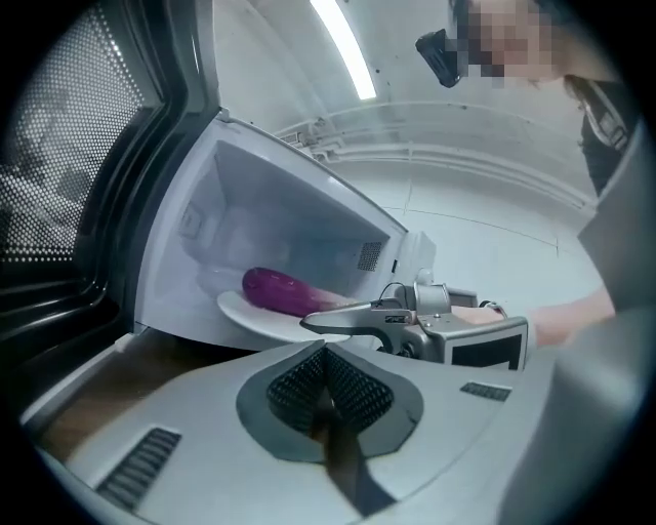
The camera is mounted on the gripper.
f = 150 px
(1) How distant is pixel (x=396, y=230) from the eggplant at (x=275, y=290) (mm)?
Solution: approximately 220 mm
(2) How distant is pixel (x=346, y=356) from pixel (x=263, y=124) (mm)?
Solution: approximately 3982 mm
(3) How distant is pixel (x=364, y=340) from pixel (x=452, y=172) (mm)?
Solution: approximately 2882 mm
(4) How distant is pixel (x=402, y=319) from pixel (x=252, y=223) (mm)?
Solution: approximately 390 mm
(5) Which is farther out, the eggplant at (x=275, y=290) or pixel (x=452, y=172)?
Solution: pixel (x=452, y=172)
